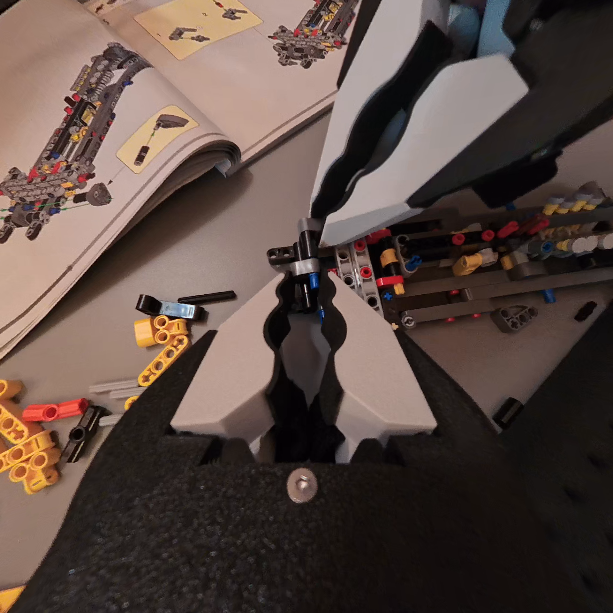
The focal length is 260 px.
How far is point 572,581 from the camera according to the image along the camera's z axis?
110 mm

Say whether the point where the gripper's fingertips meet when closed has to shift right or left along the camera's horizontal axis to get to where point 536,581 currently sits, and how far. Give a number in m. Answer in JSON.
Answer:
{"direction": "right", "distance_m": 0.036}

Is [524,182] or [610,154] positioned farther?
[610,154]

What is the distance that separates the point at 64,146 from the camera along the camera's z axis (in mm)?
154

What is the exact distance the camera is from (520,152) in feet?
0.22

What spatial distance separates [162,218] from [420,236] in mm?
156

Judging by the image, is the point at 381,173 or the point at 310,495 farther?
the point at 381,173

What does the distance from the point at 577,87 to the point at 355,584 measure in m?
0.11

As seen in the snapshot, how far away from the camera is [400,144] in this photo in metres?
0.09

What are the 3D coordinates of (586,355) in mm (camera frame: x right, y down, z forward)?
(164, 29, 151)

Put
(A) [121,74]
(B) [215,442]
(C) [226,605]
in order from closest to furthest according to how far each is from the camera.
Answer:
(C) [226,605] → (B) [215,442] → (A) [121,74]

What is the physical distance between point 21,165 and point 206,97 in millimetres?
123

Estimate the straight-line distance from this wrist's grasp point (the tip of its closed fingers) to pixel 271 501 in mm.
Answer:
117

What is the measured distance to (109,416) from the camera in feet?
0.42

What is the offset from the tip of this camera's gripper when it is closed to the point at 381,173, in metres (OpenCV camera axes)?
(0.030, -0.038, -0.051)

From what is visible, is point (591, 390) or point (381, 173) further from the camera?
point (591, 390)

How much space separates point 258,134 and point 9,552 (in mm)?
257

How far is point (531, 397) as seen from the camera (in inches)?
5.83

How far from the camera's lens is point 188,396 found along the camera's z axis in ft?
0.23

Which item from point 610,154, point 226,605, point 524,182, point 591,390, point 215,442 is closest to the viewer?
point 226,605

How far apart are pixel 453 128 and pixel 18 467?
21.9cm

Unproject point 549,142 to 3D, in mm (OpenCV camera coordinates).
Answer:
(60, -41, 64)

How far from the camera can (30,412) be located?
0.397ft

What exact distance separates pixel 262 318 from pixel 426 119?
0.292 ft

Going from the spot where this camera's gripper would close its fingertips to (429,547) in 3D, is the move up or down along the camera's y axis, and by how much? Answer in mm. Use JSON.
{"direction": "down", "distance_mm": 54}

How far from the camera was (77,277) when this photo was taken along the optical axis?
0.446 feet

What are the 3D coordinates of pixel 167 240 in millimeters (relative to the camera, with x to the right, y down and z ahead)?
(-86, -41, 158)
